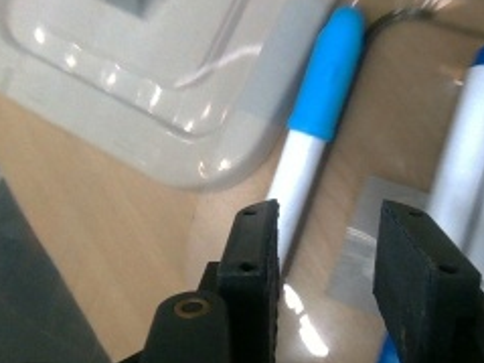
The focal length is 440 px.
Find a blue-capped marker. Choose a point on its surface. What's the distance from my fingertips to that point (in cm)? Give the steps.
Where the fingertips would meet: pixel (319, 244), depth ≈ 11.2 cm
Blue-capped marker: pixel (331, 69), depth ≈ 15.8 cm
Ahead = object depth − fingertip depth = 15.8 − 11.2 = 4.6 cm
Right of the fingertips ≈ 0.8 cm
Down from the fingertips ≈ -6.0 cm
Total distance = √(ahead² + right² + down²) = √(4.6² + 0.8² + (-6.0)²) = 7.6 cm
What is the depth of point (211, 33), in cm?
18.0
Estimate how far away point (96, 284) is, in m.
0.210
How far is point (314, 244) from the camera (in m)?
0.178
